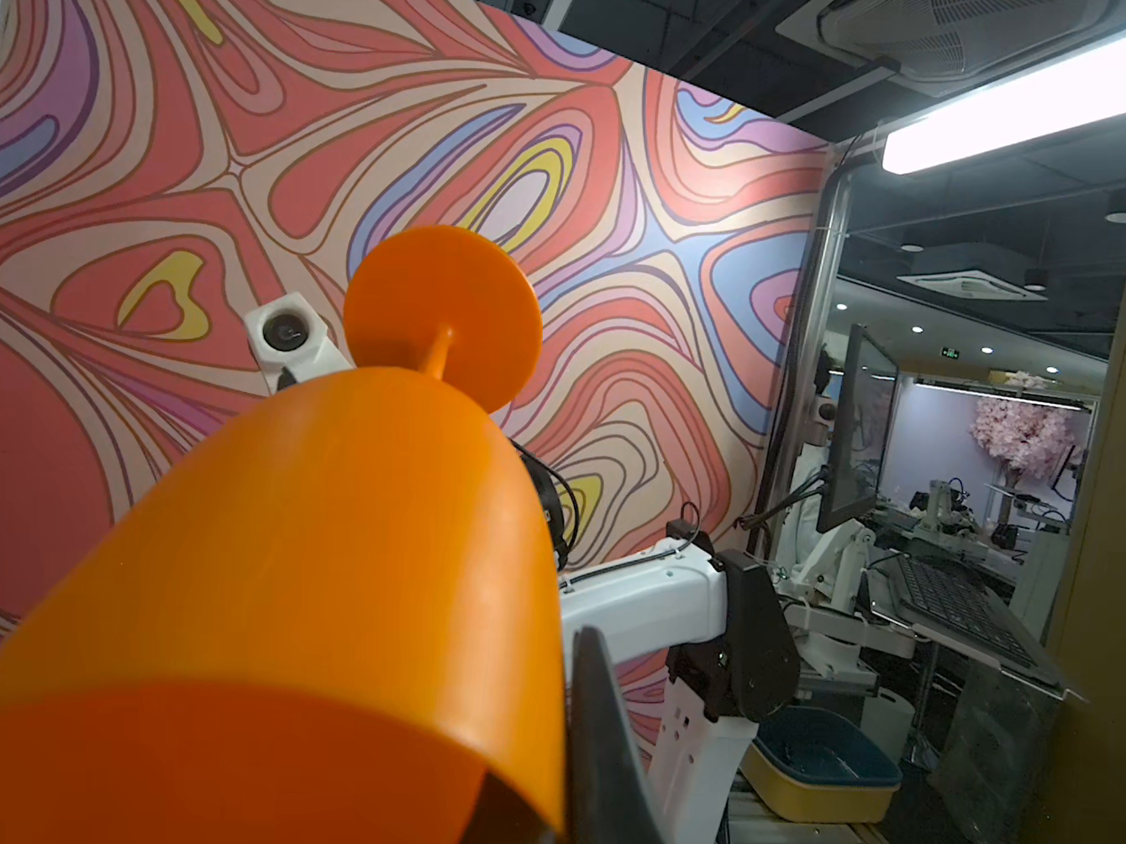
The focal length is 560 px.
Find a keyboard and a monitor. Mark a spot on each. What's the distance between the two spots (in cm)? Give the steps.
Keyboard: pixel (943, 596), depth: about 72.6 cm
Monitor: pixel (854, 417), depth: about 67.1 cm
Gap in the image plane: about 26.6 cm
Depth gap = 72.6 - 67.1 = 5.5 cm
Total distance = sqrt(gap in the image plane^2 + depth gap^2) = sqrt(26.6^2 + 5.5^2) = 27.2 cm
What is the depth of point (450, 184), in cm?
68.1
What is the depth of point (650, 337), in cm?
75.7
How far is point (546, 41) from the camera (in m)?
0.696
